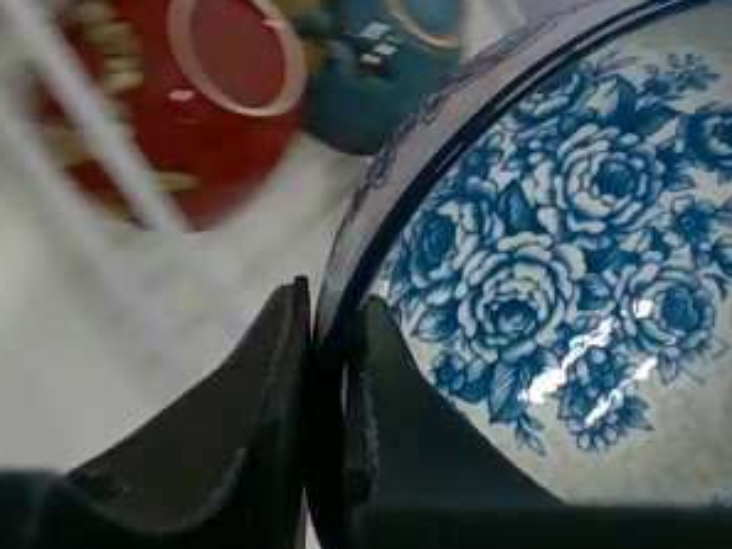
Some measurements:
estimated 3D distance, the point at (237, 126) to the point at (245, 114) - 5mm
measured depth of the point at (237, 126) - 365mm
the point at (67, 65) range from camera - 326mm
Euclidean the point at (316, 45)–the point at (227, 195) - 95mm
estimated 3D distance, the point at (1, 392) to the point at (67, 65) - 141mm
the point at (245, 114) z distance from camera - 365mm
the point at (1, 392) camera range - 389mm
